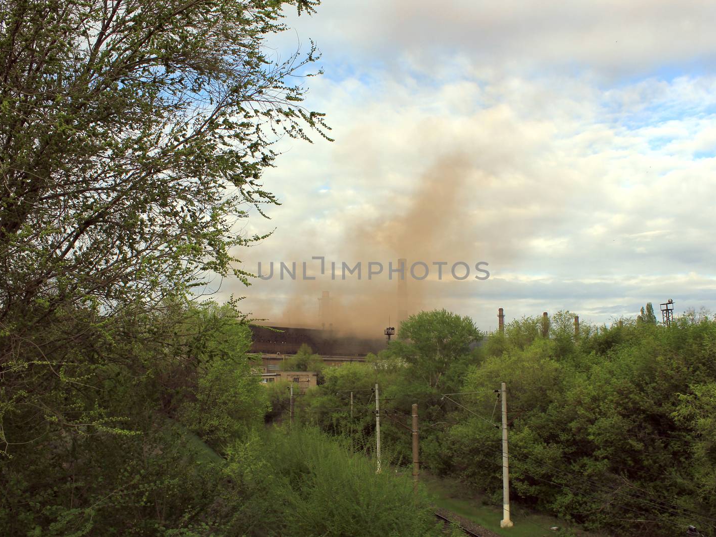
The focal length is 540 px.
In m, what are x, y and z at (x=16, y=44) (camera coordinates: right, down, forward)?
(-4.05, -2.66, 6.50)

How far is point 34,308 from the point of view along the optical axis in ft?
22.3

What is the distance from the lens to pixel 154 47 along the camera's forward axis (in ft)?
23.3

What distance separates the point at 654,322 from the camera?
2020 inches

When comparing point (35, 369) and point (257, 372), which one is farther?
point (257, 372)

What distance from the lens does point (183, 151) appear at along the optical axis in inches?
267

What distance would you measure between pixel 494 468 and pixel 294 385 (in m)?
45.8

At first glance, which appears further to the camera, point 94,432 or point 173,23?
point 94,432

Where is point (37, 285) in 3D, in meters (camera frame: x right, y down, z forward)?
(-3.79, 0.20, 6.49)

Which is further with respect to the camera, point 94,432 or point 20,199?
point 94,432

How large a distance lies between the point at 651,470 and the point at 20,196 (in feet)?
96.0

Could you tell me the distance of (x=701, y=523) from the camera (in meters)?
22.8

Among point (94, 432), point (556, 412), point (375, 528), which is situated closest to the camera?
point (94, 432)

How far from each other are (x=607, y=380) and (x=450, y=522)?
38.8ft

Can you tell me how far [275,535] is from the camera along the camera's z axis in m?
13.0

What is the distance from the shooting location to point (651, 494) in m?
25.6

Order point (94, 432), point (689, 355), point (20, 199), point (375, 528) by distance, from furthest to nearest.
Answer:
point (689, 355) → point (375, 528) → point (94, 432) → point (20, 199)

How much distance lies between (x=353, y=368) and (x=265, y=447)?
123ft

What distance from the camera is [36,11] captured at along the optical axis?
627cm

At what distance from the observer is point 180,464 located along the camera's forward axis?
1065cm

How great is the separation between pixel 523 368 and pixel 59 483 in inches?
1273

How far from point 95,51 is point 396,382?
171ft

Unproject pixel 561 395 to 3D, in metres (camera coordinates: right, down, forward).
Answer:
(12.46, 7.79, 32.62)
